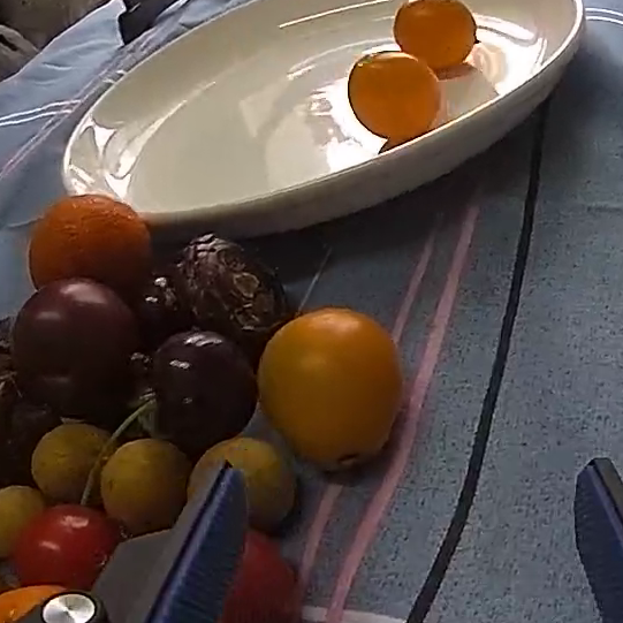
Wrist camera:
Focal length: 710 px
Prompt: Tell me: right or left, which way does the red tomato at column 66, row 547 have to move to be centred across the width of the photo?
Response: Right

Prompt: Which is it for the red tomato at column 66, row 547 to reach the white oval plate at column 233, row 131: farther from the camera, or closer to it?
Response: Farther

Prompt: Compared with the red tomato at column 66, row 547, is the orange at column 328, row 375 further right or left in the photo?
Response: Right

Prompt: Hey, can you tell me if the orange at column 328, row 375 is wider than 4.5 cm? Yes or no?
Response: No

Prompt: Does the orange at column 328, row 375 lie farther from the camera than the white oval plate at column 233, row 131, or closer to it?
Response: Closer

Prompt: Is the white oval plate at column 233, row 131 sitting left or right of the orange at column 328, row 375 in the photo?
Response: Left

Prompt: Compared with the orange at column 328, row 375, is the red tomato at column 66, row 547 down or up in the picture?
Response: Down

